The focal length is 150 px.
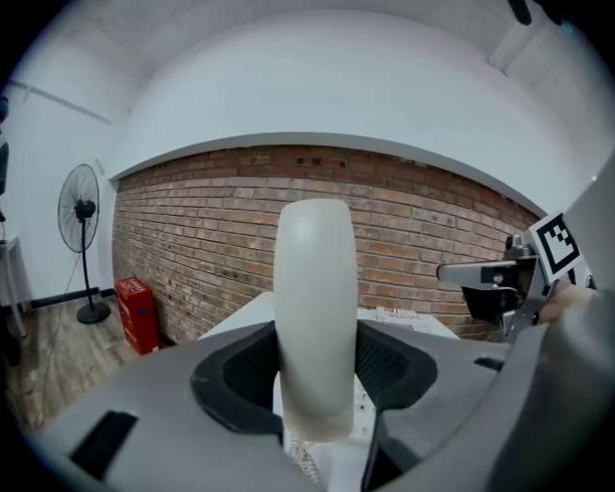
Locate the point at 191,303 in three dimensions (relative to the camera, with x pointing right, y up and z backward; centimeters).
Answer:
(-73.0, -36.0, -79.0)

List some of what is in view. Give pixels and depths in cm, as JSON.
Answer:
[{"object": "handset", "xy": [314, 314], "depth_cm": 8.7}]

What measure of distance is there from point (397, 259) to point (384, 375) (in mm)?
634

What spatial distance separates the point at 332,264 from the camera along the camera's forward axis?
0.094 meters

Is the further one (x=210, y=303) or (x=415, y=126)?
(x=210, y=303)

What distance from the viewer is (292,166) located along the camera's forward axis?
0.662 metres

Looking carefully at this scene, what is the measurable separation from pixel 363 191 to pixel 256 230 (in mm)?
514

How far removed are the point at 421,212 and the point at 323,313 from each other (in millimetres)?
719

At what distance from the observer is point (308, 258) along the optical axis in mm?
96

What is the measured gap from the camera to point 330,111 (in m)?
0.485

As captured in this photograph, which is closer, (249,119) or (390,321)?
(390,321)

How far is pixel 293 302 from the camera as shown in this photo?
0.092m

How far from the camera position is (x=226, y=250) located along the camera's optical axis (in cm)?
72.9

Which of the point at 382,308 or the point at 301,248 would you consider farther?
the point at 382,308

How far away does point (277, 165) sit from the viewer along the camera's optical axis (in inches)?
26.55

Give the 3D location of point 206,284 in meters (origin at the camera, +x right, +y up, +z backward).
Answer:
(-0.572, -0.217, -0.759)

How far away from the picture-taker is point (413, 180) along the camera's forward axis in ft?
1.875

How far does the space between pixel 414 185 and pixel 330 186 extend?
0.388 meters
